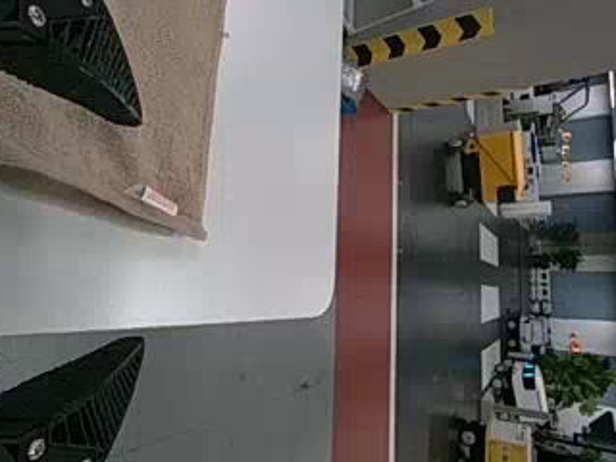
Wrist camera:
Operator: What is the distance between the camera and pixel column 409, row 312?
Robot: about 11.0 ft
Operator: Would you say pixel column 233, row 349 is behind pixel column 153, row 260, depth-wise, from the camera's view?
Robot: yes
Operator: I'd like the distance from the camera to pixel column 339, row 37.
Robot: about 1.7 ft
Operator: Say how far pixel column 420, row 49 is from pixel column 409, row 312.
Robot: about 6.6 ft
